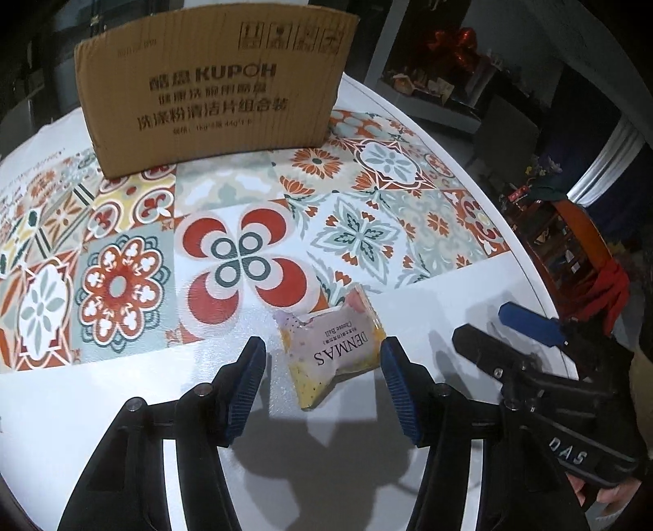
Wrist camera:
Along the camera's viewing axis, pixel (x=486, y=258) is 22 centimeters out.
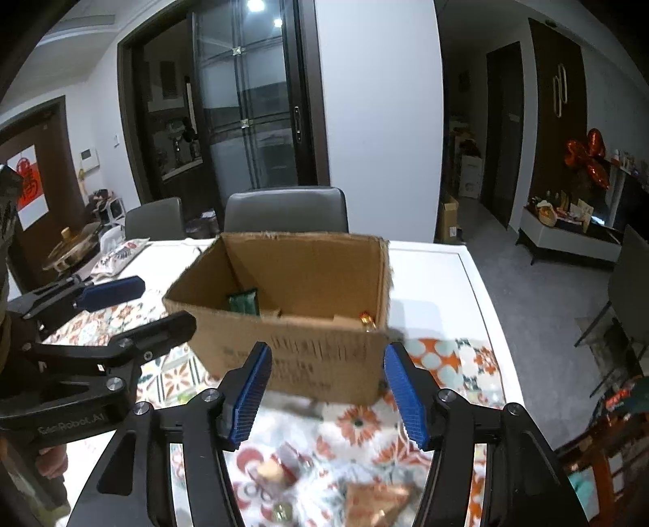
Along the camera's viewing axis, pixel (x=400, y=426) is 25 centimeters out.
